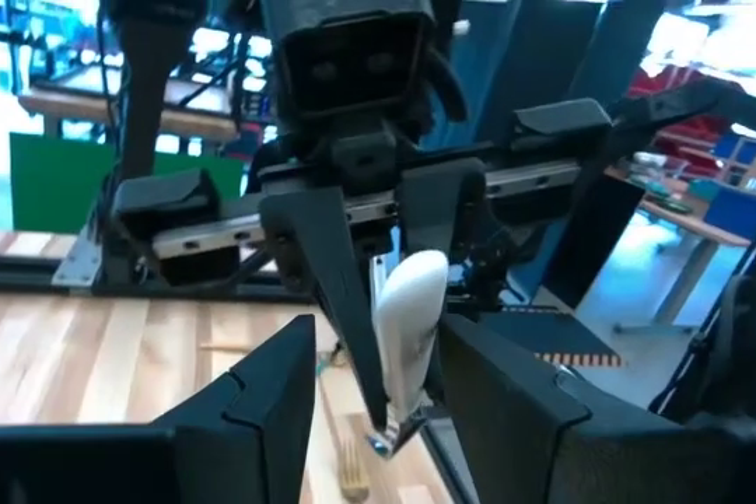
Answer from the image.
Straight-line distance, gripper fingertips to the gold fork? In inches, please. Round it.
16 inches
